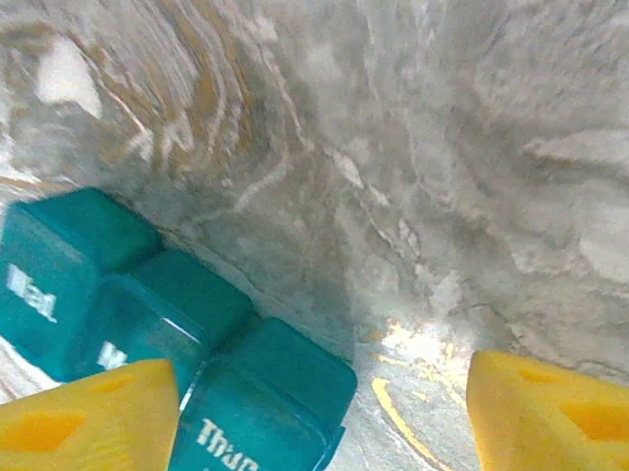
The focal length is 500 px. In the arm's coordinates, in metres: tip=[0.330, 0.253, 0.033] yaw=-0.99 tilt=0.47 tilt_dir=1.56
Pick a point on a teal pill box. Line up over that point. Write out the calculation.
Teal pill box: at (66, 241)
Where the gripper would land: (352, 336)
Gap right in the image ≈ -0.056 m
Gap up in the image ≈ 0.024 m
Image right, in the arm's axes = (cos(yaw), sin(yaw)) = (cos(-0.99), sin(-0.99)) = (0.549, -0.836)
Image up, in the arm's axes = (-sin(yaw), cos(yaw)) = (0.836, 0.549)
Move = gap right × image right + gap up × image up = -0.056 × (0.549, -0.836) + 0.024 × (0.836, 0.549) = (-0.011, 0.060) m
Goal = tip + move = (0.330, 0.253) + (-0.011, 0.060) = (0.319, 0.313) m
Length of the move = √((-0.011)² + 0.060²) = 0.061 m
Already lined up (within 0.02 m)? 0.061 ≥ 0.02, so no
